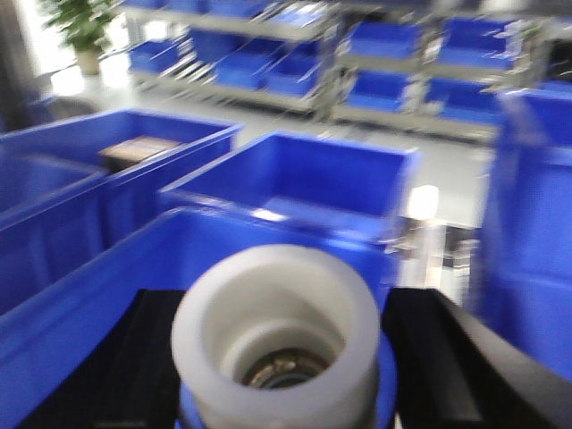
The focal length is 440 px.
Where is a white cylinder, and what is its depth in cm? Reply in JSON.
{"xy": [281, 319], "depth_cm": 11.5}
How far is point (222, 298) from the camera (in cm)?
10.6
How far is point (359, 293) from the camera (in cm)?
10.2
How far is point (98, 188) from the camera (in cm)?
65.0
